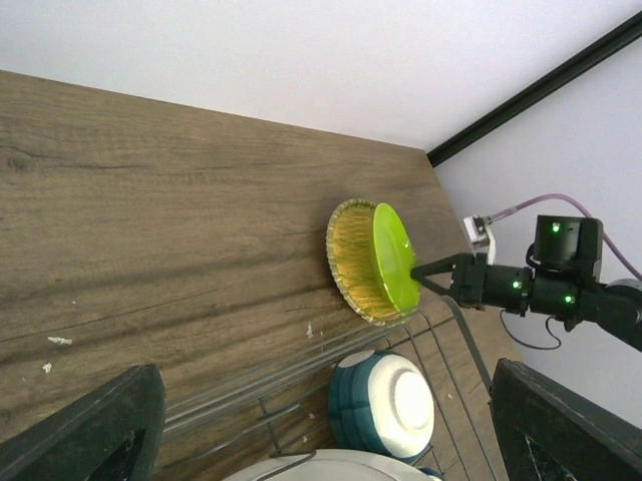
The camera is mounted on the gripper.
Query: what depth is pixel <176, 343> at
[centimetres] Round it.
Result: ~33 cm
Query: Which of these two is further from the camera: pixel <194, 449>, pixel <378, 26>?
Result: pixel <378, 26>
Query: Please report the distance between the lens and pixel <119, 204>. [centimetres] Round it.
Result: ~35 cm
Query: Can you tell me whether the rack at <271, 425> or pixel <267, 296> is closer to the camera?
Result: the rack at <271, 425>
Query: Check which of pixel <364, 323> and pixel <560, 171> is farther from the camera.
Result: pixel <560, 171>
